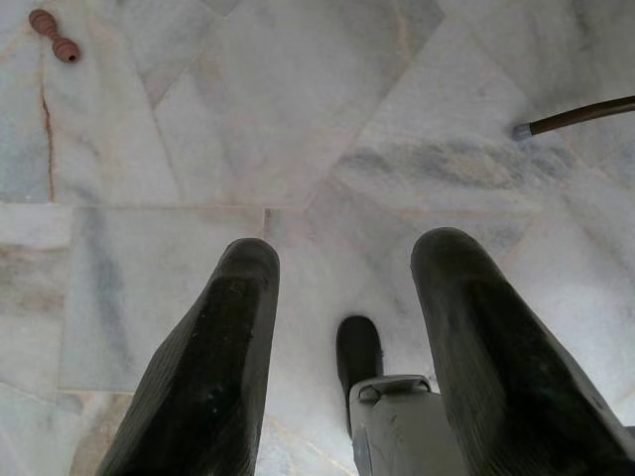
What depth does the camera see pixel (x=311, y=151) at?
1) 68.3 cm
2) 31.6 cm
1) 68.3 cm
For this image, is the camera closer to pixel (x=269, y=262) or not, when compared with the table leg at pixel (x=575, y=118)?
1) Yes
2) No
1) Yes
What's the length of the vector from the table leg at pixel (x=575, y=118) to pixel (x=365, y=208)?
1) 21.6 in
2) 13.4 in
2) 13.4 in
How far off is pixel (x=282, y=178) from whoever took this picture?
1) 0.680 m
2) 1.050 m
1) 0.680 m
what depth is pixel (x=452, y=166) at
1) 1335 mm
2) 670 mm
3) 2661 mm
2) 670 mm
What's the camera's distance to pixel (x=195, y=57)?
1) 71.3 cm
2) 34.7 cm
1) 71.3 cm
